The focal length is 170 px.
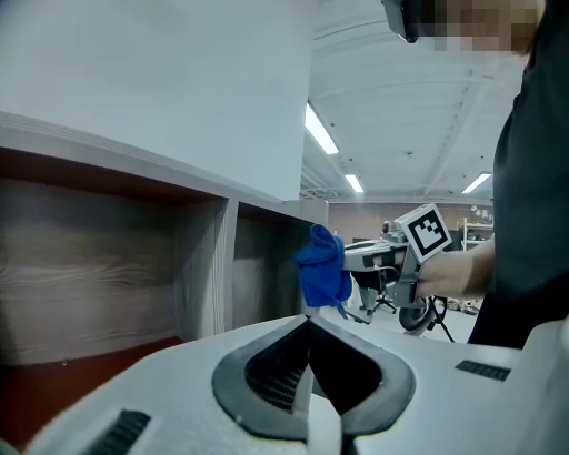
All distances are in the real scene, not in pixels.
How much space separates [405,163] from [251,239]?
3.364 m

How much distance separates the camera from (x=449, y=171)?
87.57 inches

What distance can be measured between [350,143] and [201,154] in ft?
9.129

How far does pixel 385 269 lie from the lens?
0.229 metres

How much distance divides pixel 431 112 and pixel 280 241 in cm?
250.7

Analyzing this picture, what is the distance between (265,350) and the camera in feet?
0.225

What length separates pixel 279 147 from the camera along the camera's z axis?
1.492ft

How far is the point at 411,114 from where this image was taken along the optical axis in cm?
155.0

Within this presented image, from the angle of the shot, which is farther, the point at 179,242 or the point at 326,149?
the point at 326,149

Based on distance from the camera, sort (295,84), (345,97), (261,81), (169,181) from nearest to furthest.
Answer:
(169,181), (261,81), (295,84), (345,97)

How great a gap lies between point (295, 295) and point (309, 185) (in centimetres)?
357.7

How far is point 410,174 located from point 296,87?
11.319 ft

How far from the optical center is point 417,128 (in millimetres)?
1710

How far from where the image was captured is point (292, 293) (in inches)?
14.83

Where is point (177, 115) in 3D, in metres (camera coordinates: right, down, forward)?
(-0.179, -0.182, 0.228)

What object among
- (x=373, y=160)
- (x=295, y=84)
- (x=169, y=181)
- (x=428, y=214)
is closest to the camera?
(x=169, y=181)

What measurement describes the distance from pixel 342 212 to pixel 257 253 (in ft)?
12.527

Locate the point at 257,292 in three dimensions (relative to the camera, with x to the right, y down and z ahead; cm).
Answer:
(-6.7, 15.5, 38.7)

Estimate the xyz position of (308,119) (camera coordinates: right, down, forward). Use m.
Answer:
(0.222, -1.113, 1.546)

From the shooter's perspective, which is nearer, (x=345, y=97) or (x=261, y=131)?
(x=261, y=131)

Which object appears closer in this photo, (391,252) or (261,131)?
(391,252)

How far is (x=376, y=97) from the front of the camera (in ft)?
4.918

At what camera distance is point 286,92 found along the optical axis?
1.518ft
